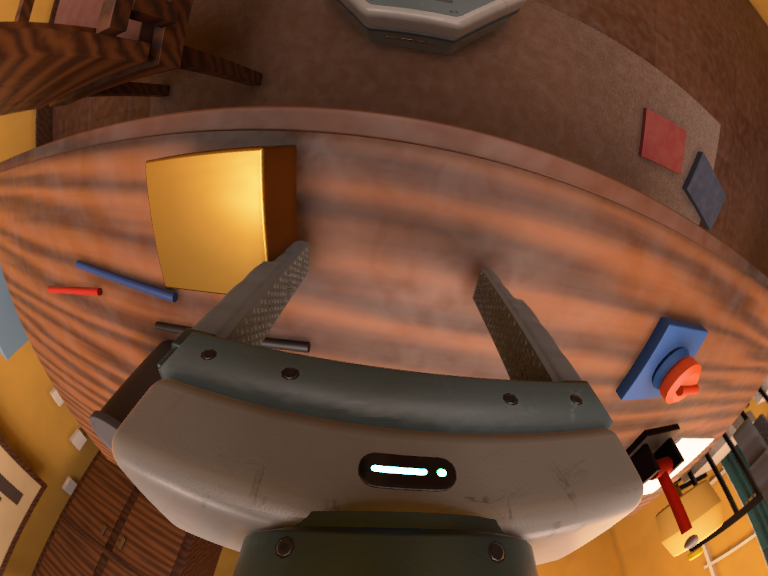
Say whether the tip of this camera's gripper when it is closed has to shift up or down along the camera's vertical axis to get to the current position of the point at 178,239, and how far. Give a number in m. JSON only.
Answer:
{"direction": "up", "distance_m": 0.019}

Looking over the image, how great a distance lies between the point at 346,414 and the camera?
62 mm

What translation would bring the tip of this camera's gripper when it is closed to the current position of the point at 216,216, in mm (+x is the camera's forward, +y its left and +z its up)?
(-58, 103, 29)

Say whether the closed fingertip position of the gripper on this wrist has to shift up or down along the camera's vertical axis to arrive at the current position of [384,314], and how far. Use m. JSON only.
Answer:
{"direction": "down", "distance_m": 0.033}

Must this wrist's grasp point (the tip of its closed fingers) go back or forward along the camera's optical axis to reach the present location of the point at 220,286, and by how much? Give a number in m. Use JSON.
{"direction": "back", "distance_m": 0.037}

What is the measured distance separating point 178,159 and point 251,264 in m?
0.079

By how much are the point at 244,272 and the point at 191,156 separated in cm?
7.7

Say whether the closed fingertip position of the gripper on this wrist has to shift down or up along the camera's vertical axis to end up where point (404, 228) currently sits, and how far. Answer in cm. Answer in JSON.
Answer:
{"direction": "up", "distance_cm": 2.9}

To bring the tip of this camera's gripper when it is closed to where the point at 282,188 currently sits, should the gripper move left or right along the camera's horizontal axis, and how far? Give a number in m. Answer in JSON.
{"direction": "left", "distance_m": 0.069}

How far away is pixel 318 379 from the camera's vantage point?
0.232 ft

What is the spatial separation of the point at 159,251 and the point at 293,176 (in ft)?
0.348

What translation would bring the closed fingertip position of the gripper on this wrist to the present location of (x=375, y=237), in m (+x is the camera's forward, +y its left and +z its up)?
(0.001, 0.013, 0.023)

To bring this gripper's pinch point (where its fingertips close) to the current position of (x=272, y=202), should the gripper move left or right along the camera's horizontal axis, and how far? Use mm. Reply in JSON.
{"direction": "left", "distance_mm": 70}

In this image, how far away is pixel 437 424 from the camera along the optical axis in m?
0.063

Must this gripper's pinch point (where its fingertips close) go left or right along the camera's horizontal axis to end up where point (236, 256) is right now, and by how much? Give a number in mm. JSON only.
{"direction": "left", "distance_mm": 94}

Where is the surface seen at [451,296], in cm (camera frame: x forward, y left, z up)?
(22.7, -5.2, -0.7)

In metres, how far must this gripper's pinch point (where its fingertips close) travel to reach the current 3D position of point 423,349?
0.084

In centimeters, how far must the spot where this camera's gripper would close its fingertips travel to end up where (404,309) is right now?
4.1

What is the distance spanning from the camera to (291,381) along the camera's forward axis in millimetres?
68

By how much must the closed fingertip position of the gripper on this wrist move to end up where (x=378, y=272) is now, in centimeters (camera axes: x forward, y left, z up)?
(1.4, 1.1, -0.1)
